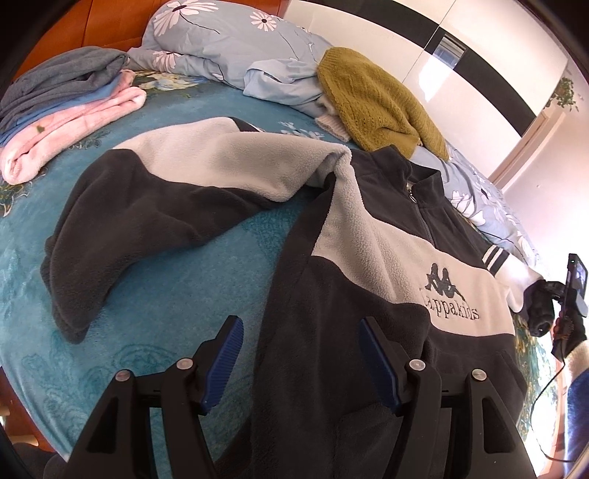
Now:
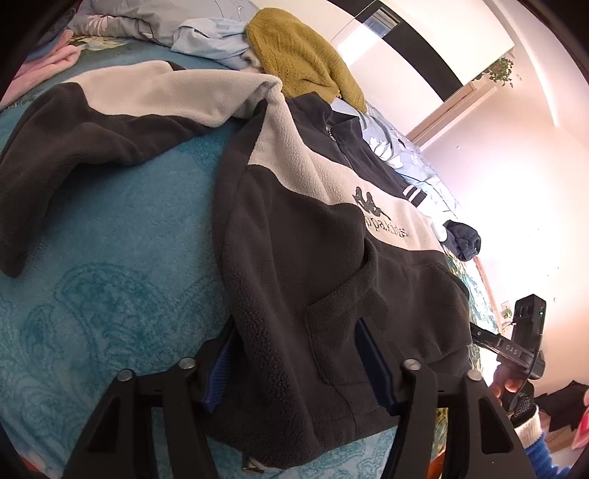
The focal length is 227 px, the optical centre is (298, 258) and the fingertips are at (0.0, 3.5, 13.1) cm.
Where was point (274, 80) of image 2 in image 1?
[342, 150]
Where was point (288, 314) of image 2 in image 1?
[320, 418]
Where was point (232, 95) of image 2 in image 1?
[297, 169]
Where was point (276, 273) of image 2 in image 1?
[321, 382]
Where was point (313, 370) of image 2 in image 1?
[328, 470]
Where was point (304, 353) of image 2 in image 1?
[326, 453]
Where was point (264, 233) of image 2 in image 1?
[310, 345]
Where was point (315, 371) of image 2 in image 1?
[330, 470]
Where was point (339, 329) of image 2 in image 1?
[369, 437]
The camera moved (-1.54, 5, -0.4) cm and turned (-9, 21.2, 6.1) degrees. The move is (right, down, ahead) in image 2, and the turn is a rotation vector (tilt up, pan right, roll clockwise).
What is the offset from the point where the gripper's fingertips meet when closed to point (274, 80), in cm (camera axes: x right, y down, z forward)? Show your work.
Same point in image 1: (342, 150)
Lens distortion: too large to triangulate
Depth: about 17.1 cm
Right of the camera: about -2.3 cm
Down from the camera: about -17.4 cm
Offset = (right, down, depth) - fingertips = (-2.3, -17.4, 17.1) - (0.0, 3.5, 13.1) = (-2.3, -20.9, 4.0) cm
Between the fingers? no
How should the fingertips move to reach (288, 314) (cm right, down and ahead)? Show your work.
Same point in image 1: (320, 418)
Lens distortion: too large to triangulate
Depth: about 13.4 cm
Right of the camera = (x - centre x) * depth / focal length = (288 - 298) * 13.4 / 227 = -0.6 cm
Down from the camera = (y - centre y) * depth / focal length = (314 - 258) * 13.4 / 227 = 3.3 cm
Offset = (right, down, depth) - fingertips = (-0.6, 3.3, 13.4) - (0.0, 3.5, 13.1) = (-0.6, -0.2, 0.3) cm
Between the fingers? yes
